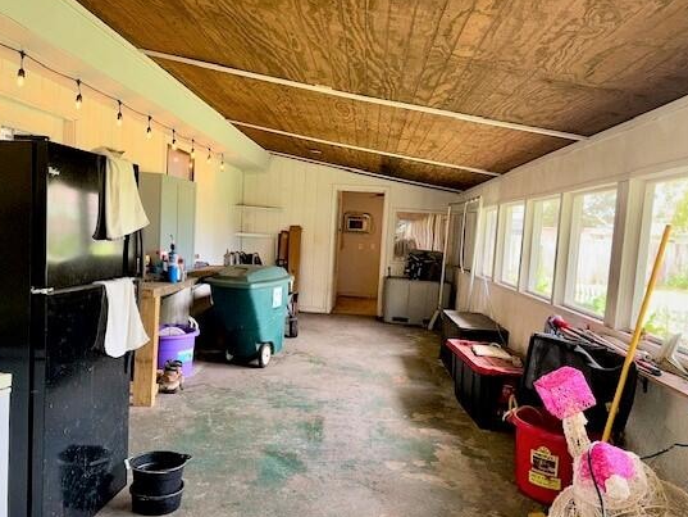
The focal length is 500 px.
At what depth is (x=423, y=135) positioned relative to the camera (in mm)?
4555

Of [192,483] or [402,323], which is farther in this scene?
[402,323]

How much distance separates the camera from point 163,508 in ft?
7.81

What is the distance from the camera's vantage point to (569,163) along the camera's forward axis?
13.4ft

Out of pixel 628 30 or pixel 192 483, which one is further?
pixel 192 483

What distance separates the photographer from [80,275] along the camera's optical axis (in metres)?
2.15

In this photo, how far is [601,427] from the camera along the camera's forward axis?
2680 mm

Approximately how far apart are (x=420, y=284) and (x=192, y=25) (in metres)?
5.82

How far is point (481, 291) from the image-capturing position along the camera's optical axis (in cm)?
663

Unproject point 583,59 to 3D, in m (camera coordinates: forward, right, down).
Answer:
(2.28, 1.05, -0.87)

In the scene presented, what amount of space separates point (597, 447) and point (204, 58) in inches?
130

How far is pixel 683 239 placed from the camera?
2760mm

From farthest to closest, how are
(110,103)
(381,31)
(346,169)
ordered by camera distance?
(346,169), (110,103), (381,31)

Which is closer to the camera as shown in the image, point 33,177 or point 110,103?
point 33,177

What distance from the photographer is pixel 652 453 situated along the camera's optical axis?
2.62m

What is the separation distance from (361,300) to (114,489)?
860cm

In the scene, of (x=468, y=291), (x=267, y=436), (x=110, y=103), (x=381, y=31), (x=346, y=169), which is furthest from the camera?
(x=346, y=169)

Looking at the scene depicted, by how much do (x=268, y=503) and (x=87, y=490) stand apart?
2.85 ft

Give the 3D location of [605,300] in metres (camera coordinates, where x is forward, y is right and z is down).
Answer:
(3.43, 1.75, 0.29)

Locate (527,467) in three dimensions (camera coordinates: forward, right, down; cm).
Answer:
(278, 101, 116)

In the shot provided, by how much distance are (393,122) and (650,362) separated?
8.63ft

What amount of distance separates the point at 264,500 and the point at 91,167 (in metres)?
1.84

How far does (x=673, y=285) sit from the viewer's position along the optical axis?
9.26 ft
